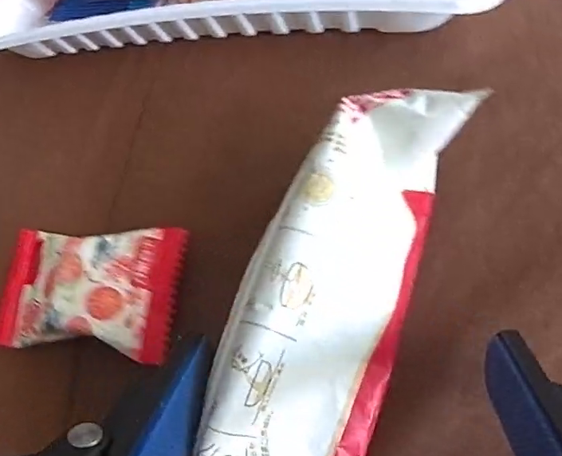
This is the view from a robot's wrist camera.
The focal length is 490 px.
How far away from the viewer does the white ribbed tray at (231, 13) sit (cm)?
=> 18.2cm
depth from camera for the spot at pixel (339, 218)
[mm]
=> 116mm
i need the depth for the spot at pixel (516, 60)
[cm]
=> 17.0cm
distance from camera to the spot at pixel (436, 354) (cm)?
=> 12.7cm
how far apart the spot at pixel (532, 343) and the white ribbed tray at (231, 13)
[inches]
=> 6.3in
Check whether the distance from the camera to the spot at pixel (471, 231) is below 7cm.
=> No
